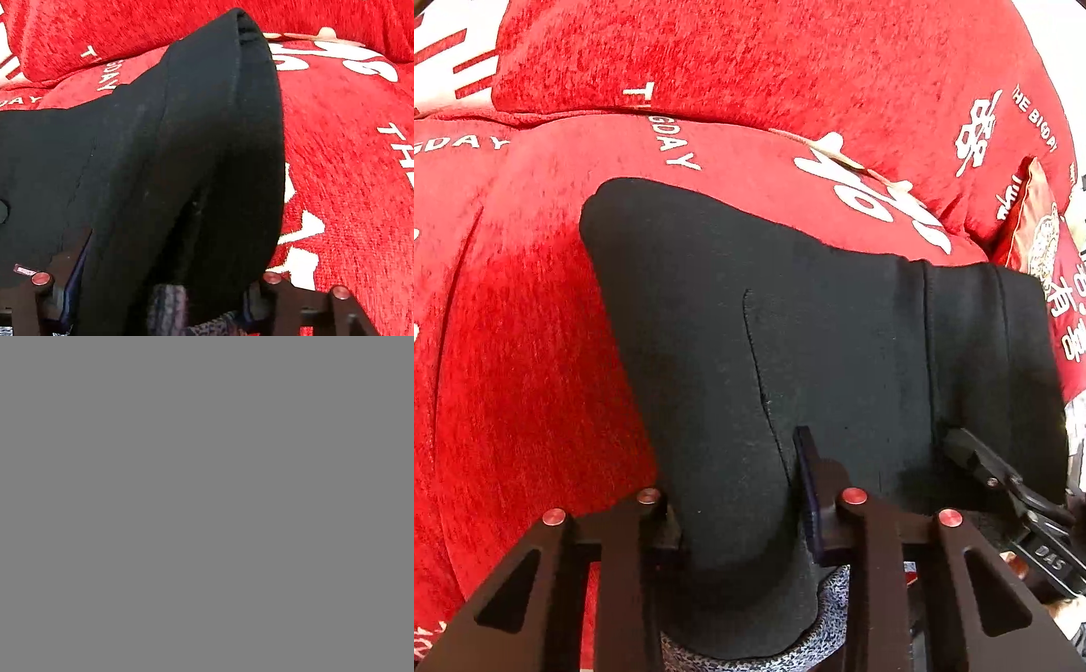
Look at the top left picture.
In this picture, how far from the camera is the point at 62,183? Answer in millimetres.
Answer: 139 millimetres
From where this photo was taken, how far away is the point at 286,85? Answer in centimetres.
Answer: 30.8 centimetres
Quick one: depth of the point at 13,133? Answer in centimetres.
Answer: 16.5 centimetres
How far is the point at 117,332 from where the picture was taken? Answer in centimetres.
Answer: 6.7 centimetres
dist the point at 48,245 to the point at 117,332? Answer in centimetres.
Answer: 8.3 centimetres
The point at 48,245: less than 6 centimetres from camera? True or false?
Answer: false
